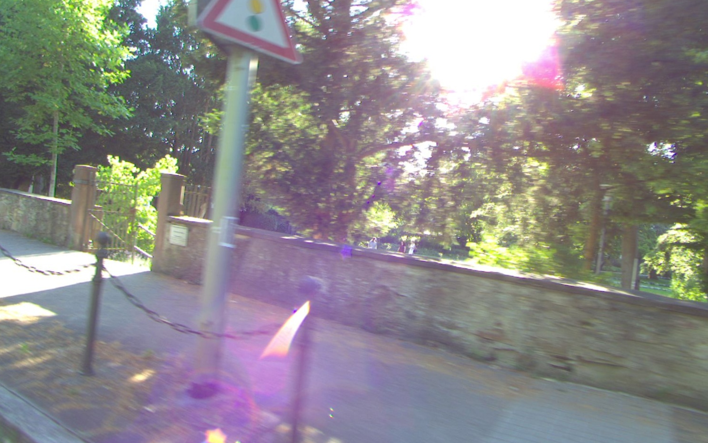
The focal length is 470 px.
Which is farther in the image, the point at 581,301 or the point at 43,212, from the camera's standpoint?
the point at 43,212

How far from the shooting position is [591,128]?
5232 millimetres

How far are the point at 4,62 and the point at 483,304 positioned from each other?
640 inches

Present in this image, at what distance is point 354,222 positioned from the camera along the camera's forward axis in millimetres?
8113

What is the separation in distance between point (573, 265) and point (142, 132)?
2075 cm

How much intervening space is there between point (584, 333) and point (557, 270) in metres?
1.76

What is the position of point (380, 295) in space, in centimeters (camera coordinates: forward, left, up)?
(551, -31, -84)

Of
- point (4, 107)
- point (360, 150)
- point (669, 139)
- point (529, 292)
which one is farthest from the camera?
point (4, 107)

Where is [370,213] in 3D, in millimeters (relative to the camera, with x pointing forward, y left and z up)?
(8444, -290, 137)

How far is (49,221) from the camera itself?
376 inches

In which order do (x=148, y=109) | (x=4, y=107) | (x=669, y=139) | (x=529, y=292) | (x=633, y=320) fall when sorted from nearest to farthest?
1. (x=633, y=320)
2. (x=529, y=292)
3. (x=669, y=139)
4. (x=4, y=107)
5. (x=148, y=109)

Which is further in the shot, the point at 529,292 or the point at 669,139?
the point at 669,139

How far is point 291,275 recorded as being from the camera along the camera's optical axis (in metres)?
6.21

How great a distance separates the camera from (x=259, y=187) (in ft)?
26.9

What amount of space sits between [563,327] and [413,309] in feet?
5.14

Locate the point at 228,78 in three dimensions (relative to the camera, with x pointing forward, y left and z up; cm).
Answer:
(335, 90, 98)

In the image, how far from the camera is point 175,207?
7.82 meters

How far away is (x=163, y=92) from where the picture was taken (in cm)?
2079

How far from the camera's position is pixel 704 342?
3.89 metres

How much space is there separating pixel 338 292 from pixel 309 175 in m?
2.52

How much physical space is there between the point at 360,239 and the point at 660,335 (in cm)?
500

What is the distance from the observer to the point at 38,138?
1471cm

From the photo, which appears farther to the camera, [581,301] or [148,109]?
[148,109]
